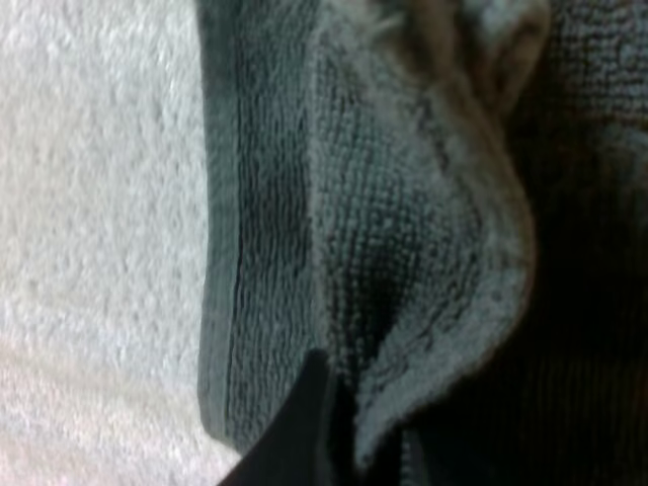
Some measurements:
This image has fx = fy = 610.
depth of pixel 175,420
188 mm
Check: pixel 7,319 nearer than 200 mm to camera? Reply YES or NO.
NO
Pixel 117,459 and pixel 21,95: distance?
126 mm
